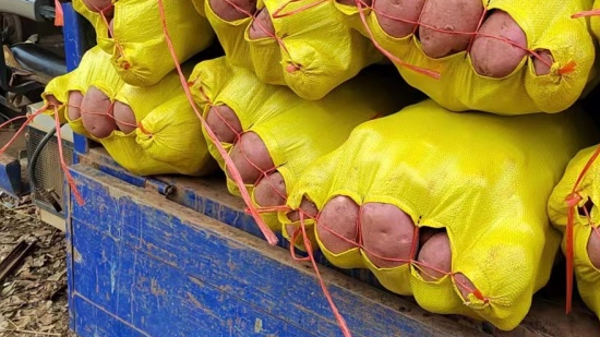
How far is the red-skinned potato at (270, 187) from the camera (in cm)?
158.4
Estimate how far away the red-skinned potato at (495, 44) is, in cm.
126.2
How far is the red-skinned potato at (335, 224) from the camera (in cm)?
136.4
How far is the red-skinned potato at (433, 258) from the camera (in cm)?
130.4
